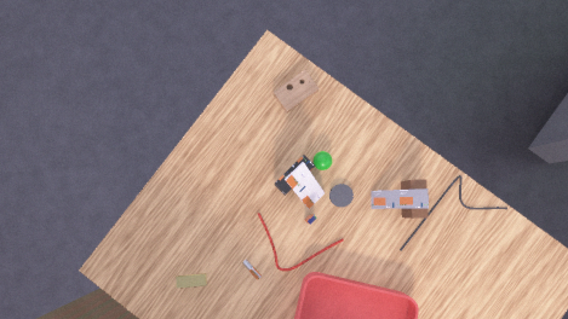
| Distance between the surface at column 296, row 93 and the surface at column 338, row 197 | 0.251 metres |
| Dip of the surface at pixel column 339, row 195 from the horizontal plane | 1 deg |
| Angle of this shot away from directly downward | 7 deg |
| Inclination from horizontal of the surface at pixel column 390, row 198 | 46 deg |
